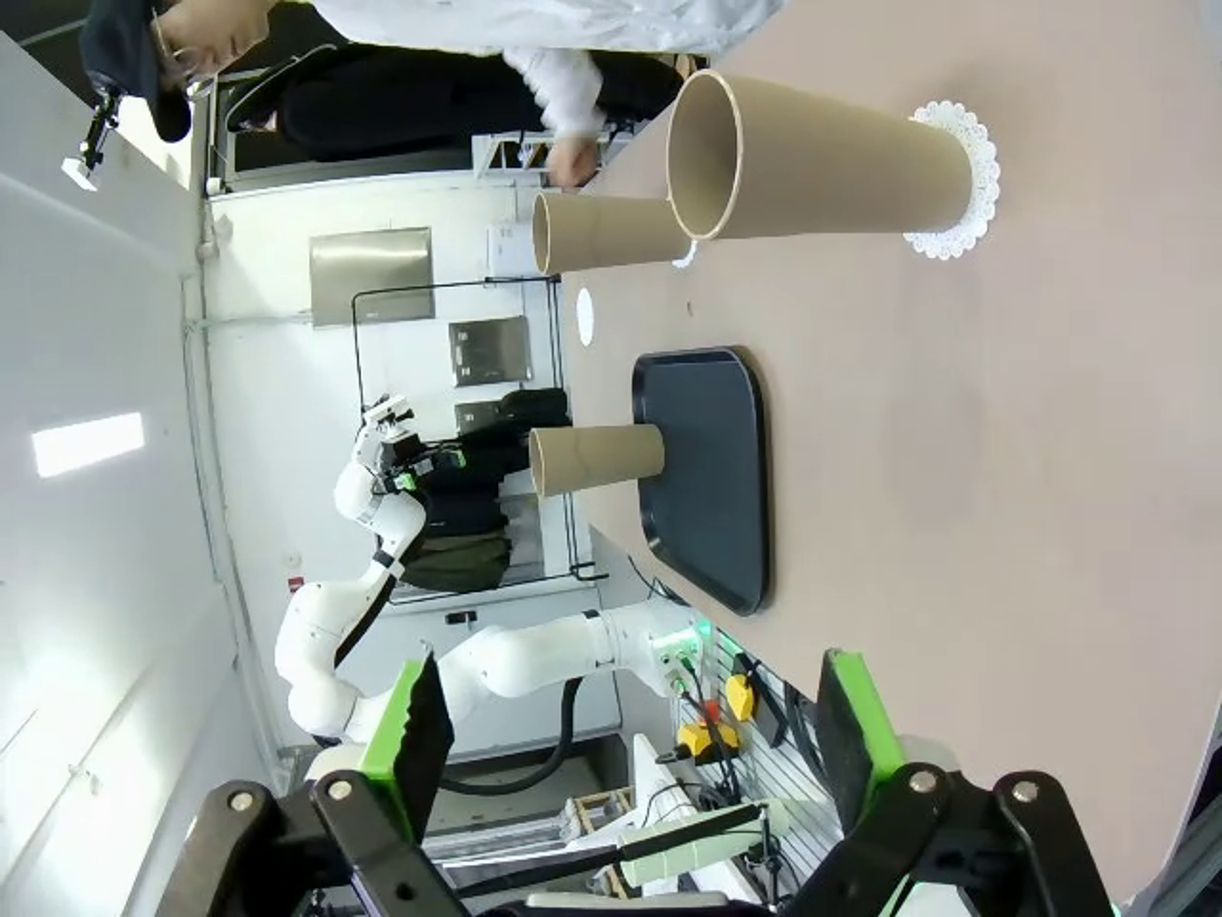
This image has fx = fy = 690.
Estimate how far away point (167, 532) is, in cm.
312.8
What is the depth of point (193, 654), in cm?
320.5
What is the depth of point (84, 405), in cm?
228.5
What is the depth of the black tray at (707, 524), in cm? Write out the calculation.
Real size ~ 26.3 cm
Edges: (695, 351), (710, 595)
Size in pixels = sqrt((710 - 695)**2 + (595 - 351)**2) = 244 px
Distance = focal length * real size / size in pixels = 690 * 26.3 / 244 = 74.4 cm
